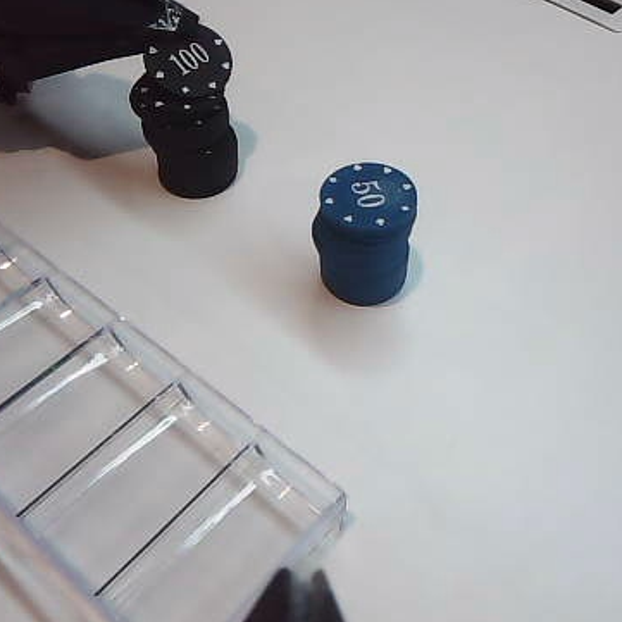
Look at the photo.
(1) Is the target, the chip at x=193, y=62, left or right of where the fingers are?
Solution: left
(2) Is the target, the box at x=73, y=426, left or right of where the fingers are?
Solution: left
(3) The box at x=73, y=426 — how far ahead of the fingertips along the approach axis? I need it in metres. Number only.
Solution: 0.160
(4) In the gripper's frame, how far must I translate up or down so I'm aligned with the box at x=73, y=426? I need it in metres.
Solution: 0.127 down
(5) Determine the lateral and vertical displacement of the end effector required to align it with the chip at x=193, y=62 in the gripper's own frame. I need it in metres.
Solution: 0.079 to the left / 0.026 down
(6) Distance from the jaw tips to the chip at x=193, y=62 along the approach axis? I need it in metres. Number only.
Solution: 0.290
